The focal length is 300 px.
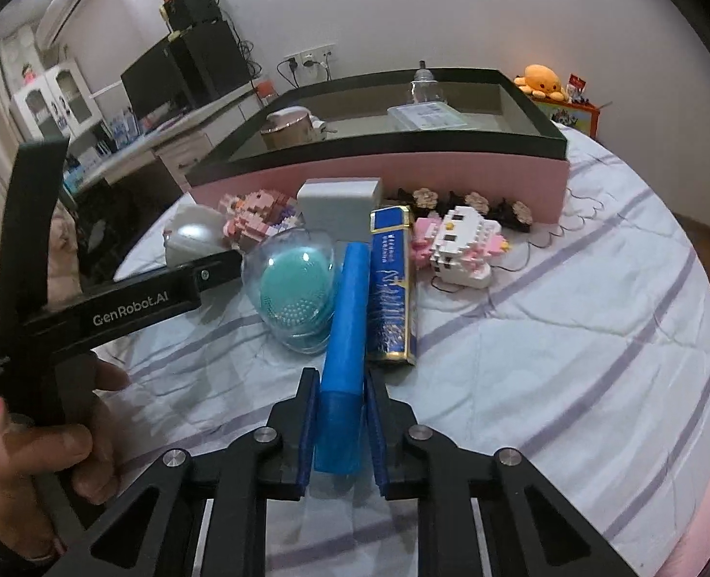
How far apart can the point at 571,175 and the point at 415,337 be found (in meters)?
0.20

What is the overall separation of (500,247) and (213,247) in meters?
0.15

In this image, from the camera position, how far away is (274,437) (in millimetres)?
71

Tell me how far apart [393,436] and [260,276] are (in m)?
0.11

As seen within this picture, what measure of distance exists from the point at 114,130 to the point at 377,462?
8.248ft

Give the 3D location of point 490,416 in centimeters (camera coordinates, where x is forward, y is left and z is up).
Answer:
(10.3, -5.5, -5.0)

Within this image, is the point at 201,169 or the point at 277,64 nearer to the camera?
the point at 201,169

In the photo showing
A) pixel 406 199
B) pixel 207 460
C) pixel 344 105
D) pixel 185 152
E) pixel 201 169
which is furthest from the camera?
pixel 185 152

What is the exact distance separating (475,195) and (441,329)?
86mm

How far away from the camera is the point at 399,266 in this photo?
5.36 inches

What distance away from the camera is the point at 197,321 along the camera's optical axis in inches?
6.80

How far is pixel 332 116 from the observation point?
358mm

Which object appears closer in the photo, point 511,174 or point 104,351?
point 511,174

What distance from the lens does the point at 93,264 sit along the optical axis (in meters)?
1.27

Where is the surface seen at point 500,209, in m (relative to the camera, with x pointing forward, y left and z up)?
(0.163, -0.089, 0.049)

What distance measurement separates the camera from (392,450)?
71 millimetres

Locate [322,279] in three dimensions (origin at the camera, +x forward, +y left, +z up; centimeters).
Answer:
(14.2, 1.6, 0.4)

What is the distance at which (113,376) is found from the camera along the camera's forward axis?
0.393 ft

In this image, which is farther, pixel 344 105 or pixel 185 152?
pixel 185 152

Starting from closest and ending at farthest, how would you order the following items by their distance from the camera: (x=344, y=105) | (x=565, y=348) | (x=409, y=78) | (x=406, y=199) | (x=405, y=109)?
(x=565, y=348) → (x=406, y=199) → (x=405, y=109) → (x=409, y=78) → (x=344, y=105)

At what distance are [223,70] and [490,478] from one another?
1.43 meters

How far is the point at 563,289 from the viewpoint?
0.429ft

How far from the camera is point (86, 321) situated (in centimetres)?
7.6
